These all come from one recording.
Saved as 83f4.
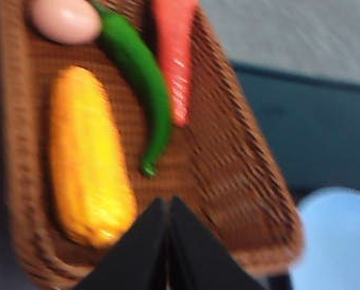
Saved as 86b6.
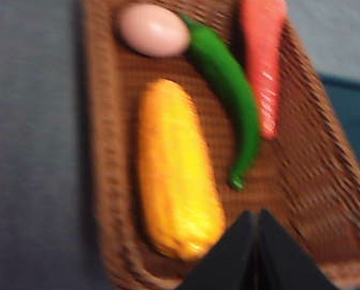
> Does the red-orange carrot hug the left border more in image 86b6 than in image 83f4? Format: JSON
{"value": "no"}
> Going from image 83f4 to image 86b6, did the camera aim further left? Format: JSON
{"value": "yes"}
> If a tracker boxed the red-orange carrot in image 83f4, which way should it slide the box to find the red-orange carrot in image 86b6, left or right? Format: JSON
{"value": "right"}
